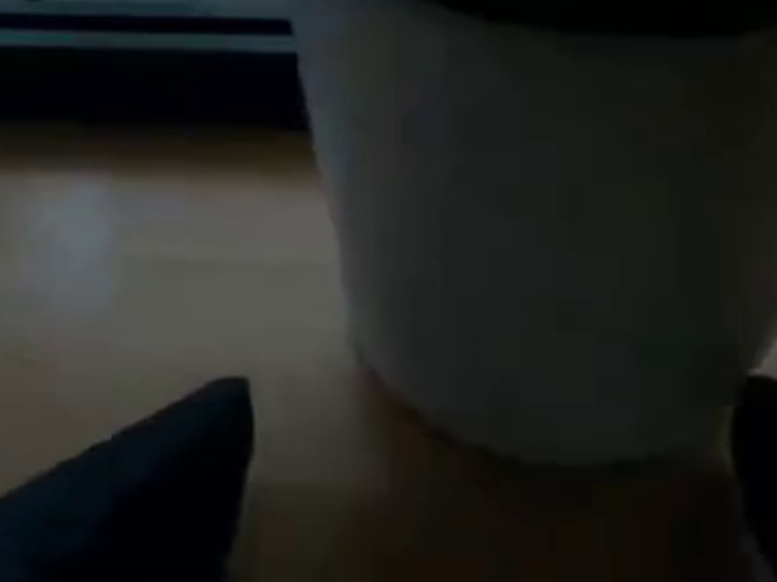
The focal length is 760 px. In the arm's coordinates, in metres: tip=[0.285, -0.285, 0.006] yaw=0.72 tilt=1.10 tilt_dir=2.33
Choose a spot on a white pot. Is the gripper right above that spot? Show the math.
White pot: at (618, 175)
Spot straight below the gripper: (485, 395)
Gap right in the picture ≈ 0.012 m
Gap up in the picture ≈ -0.006 m, after correcting for the viewing angle (in raw pixels, the point is above the landing spot)
Picture right, in the arm's axes = (cos(yaw), sin(yaw)) = (cos(0.72), sin(0.72)) = (0.752, 0.659)
Picture up, in the arm's axes = (-sin(yaw), cos(yaw)) = (-0.659, 0.752)
Move = gap right × picture right + gap up × picture up = 0.012 × (0.752, 0.659) + (-0.006) × (-0.659, 0.752) = (0.013, 0.003) m
New position = tip + move = (0.285, -0.285) + (0.013, 0.003) = (0.298, -0.282) m
Length of the move = √(0.013² + 0.003²) = 0.013 m
Lined up (within 0.02 m)? 0.013 < 0.02, so yes
